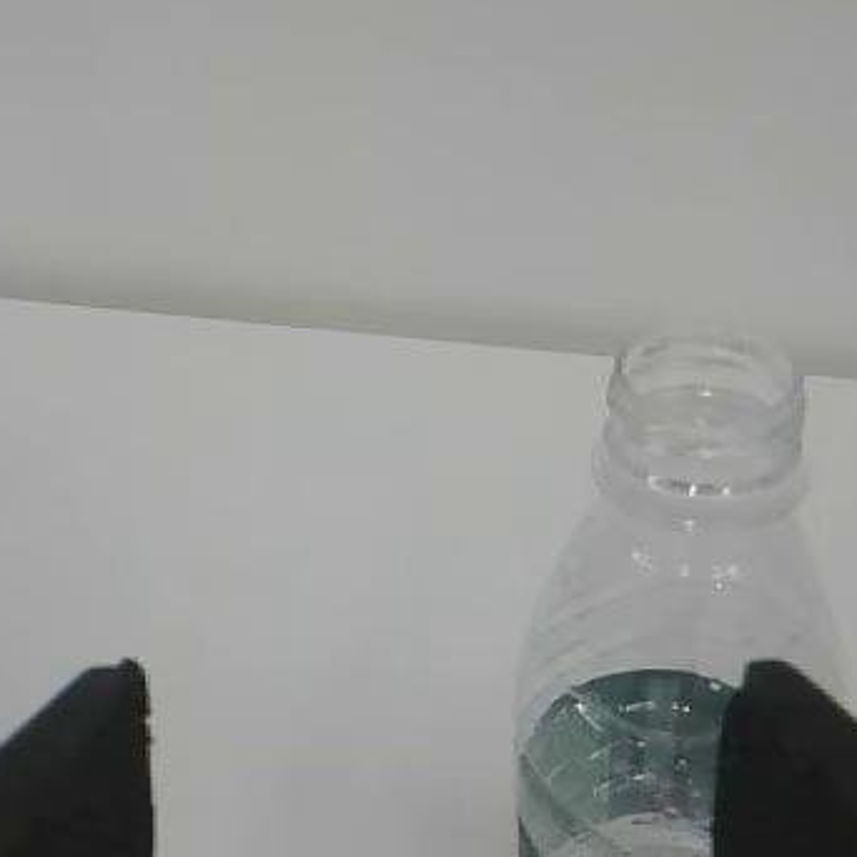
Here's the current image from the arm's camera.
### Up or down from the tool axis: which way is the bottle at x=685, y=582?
down

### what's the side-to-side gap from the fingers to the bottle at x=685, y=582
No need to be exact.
right 4 centimetres

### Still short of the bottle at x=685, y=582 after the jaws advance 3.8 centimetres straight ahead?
yes

